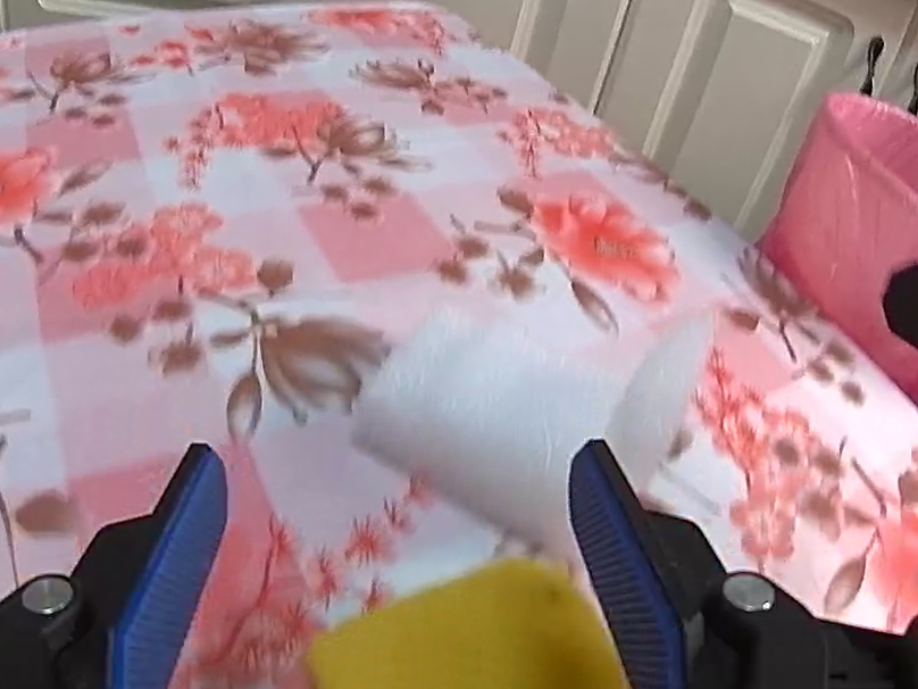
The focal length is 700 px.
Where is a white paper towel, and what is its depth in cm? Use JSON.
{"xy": [474, 411], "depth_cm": 18.6}
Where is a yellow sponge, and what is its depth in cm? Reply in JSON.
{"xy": [474, 688], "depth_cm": 13.1}
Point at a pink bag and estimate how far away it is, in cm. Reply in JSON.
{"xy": [878, 196], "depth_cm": 29.4}
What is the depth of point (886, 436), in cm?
25.2
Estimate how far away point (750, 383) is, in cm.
26.5
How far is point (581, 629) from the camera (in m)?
0.145
